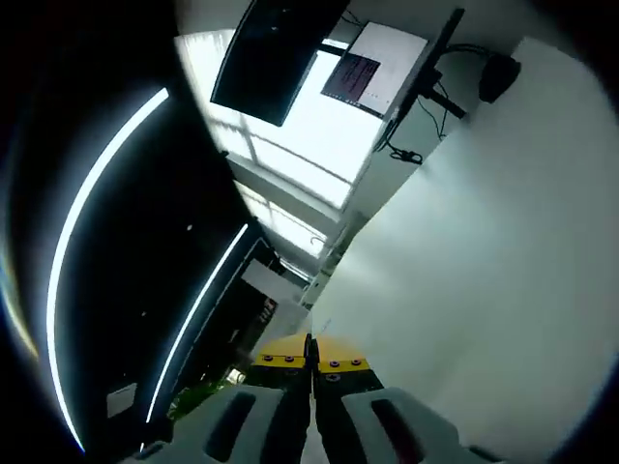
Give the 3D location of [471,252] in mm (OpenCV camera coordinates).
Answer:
(112, 11, 124)

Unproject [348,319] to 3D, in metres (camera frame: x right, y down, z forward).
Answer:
(0.048, 0.144, 0.344)

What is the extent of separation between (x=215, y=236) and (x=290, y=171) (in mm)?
2167

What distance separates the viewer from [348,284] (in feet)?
1.780

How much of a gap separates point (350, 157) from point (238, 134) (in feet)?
4.216

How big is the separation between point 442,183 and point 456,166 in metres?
0.035

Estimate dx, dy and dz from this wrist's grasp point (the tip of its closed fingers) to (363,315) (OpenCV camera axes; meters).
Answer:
(0.050, 0.059, 0.158)

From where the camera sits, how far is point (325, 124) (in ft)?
3.988

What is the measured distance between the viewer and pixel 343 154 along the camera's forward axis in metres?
1.388

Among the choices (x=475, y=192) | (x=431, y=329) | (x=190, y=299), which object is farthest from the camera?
(x=190, y=299)

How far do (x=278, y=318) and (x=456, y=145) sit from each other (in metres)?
1.163

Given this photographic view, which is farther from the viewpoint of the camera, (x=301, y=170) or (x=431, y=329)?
(x=301, y=170)

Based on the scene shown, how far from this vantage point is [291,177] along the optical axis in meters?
2.112

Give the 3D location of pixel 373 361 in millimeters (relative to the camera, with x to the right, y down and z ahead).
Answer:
(50, 119, 169)

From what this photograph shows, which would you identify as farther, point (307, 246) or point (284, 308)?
point (307, 246)

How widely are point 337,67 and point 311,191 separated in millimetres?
1655

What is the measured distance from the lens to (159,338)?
255.9cm

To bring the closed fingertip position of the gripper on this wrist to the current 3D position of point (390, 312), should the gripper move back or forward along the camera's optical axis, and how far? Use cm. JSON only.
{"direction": "forward", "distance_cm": 8.0}

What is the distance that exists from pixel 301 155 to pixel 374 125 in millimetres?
808

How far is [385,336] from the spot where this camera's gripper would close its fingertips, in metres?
0.086

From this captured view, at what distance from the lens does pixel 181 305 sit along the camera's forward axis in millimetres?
3045

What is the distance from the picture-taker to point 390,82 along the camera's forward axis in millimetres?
459

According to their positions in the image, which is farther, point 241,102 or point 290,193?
point 290,193

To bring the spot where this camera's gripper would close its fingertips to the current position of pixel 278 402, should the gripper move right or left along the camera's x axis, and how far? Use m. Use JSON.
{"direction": "left", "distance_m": 0.026}

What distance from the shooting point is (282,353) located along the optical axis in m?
0.087

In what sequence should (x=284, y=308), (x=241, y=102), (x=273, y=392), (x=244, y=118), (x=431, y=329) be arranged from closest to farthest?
(x=273, y=392) → (x=431, y=329) → (x=241, y=102) → (x=284, y=308) → (x=244, y=118)

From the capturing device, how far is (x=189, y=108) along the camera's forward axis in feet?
4.977
